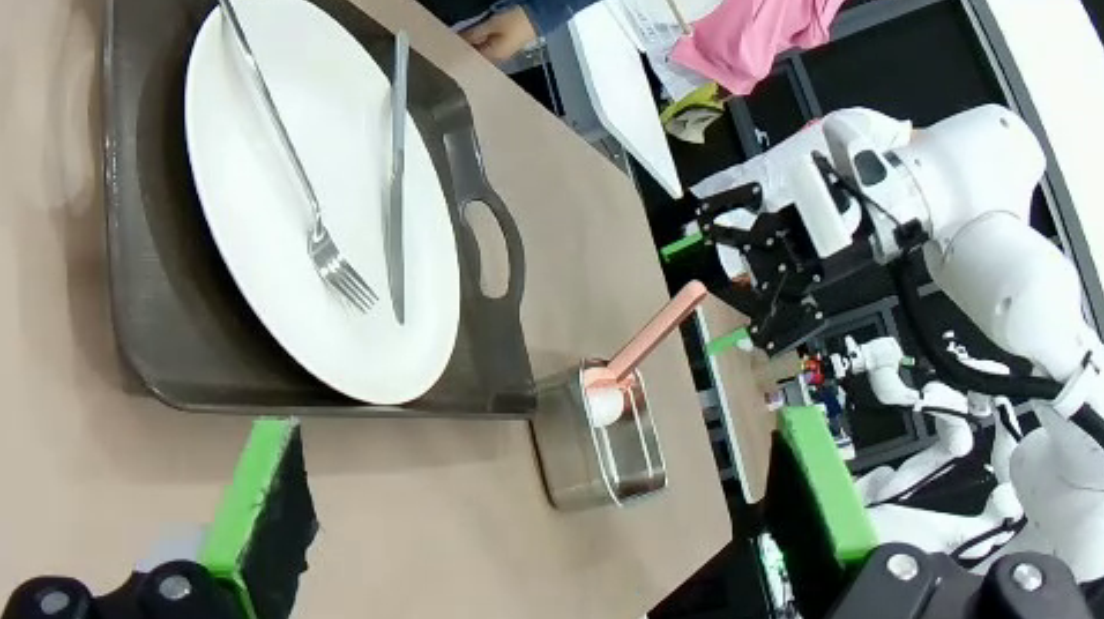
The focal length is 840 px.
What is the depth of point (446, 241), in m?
0.58
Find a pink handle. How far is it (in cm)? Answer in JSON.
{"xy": [664, 317], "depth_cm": 69.3}
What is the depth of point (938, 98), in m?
4.26
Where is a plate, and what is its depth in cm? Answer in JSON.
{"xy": [331, 91], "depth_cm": 51.5}
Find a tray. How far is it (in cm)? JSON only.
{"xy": [192, 340], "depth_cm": 35.0}
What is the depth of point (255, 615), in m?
0.10
